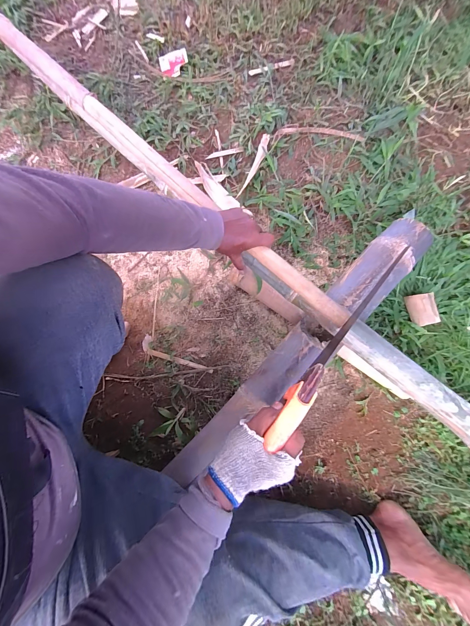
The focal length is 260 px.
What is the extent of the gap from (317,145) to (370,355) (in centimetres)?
65.1

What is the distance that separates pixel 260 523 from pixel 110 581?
0.894 ft

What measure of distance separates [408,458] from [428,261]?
1.571ft

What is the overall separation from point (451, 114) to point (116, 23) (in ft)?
3.797

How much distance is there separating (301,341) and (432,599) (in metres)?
0.569

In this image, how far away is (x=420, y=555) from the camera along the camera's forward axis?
473mm

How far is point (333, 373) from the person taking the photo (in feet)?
2.084

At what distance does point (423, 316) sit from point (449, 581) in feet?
1.566

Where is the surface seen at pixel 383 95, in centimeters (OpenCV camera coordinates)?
(46.2, -67.7, 80.1)

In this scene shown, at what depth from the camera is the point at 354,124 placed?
77.7 centimetres

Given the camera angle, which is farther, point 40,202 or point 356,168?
point 356,168

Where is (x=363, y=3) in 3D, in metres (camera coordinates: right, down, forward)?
(0.467, -1.128, 0.935)

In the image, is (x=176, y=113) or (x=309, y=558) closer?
(x=309, y=558)

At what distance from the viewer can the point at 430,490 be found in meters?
0.553

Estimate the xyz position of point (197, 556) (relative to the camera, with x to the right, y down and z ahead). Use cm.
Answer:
(-4.2, 27.0, 28.8)

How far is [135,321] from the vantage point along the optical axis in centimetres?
65.3

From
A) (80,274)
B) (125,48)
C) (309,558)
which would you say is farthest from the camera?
(125,48)

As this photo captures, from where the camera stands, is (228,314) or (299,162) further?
(299,162)

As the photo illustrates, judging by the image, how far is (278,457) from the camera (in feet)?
1.061

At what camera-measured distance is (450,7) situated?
0.961m

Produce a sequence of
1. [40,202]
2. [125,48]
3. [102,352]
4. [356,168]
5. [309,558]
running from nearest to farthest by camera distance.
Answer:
[40,202] < [102,352] < [309,558] < [356,168] < [125,48]

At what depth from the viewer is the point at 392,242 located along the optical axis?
0.536 m

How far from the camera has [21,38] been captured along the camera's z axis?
648 millimetres
